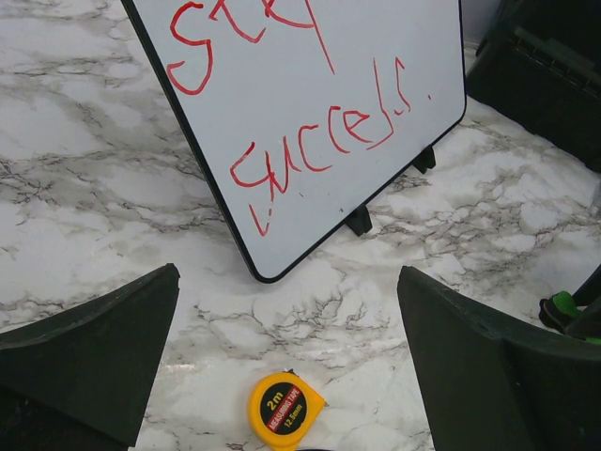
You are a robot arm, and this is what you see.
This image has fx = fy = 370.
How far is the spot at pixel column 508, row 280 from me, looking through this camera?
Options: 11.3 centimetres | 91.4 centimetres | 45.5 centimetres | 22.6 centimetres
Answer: 45.5 centimetres
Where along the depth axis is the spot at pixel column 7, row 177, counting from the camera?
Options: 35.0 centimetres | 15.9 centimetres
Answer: 35.0 centimetres
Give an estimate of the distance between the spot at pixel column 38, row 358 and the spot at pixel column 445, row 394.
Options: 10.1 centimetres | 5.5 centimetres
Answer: 10.1 centimetres
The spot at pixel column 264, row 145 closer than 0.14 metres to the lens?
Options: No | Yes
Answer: No
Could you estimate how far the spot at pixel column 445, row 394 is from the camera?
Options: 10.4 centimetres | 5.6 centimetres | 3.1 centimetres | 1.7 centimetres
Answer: 10.4 centimetres
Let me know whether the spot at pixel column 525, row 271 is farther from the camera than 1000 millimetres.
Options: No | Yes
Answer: No
